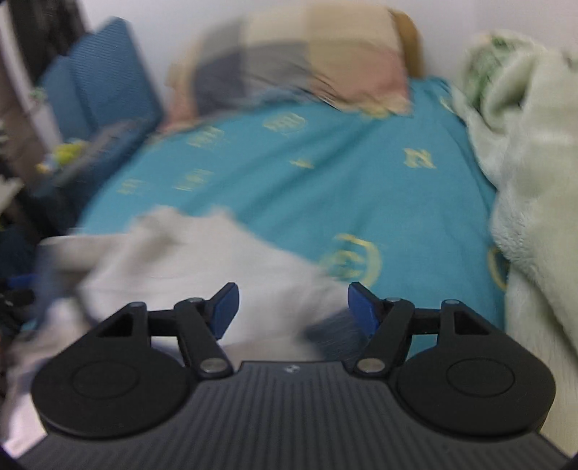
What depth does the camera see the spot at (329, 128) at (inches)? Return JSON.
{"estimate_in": 17.8}
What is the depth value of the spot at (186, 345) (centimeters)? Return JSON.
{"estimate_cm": 6.5}
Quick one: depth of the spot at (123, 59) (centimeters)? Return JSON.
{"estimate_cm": 79.7}
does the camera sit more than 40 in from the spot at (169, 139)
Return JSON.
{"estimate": false}
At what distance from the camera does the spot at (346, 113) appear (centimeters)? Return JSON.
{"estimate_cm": 48.5}
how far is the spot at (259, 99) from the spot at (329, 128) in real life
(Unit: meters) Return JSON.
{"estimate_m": 0.214}
